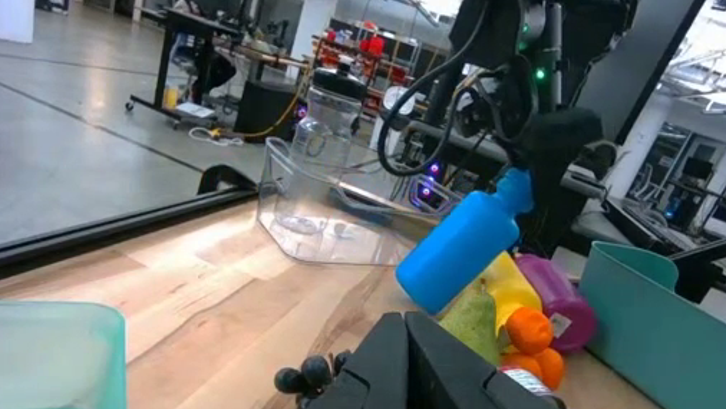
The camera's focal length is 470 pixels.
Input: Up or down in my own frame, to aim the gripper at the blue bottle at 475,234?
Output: For pointing at the blue bottle at 475,234, the required vertical shift in the gripper frame is down.
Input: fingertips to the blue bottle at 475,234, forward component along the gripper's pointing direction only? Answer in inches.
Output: Roughly 14 inches ahead of the tips.
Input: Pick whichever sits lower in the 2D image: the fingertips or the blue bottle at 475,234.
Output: The fingertips are lower in the 2D image.
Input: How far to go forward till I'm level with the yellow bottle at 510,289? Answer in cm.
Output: Roughly 35 centimeters.
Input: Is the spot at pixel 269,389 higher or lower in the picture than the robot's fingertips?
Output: The spot at pixel 269,389 is lower in the picture.
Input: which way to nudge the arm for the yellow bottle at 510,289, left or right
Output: Going by the photo, right.
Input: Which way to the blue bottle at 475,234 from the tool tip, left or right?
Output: Right!
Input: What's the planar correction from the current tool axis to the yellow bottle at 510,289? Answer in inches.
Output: You'd move 6 inches to the right and 6 inches down.
